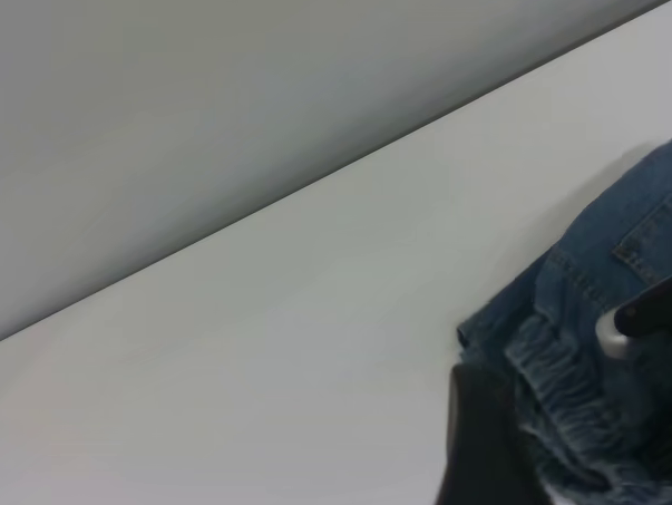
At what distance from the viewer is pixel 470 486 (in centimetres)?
8.6

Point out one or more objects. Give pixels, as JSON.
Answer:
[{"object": "waistband", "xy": [560, 382]}]

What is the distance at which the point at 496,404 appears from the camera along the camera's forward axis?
0.108 m

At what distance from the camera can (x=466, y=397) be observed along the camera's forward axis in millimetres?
111

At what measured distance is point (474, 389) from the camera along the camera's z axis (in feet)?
0.369
